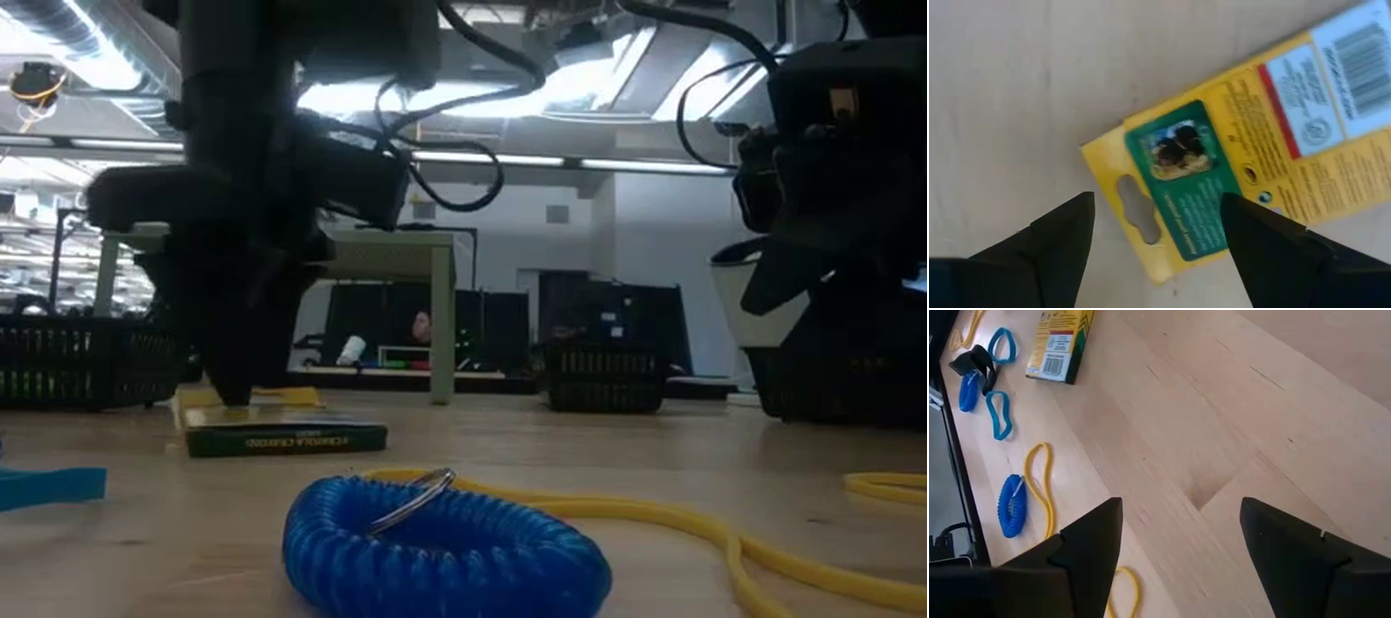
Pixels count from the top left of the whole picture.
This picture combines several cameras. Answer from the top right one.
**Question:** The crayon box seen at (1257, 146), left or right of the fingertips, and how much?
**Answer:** right: 4 centimetres

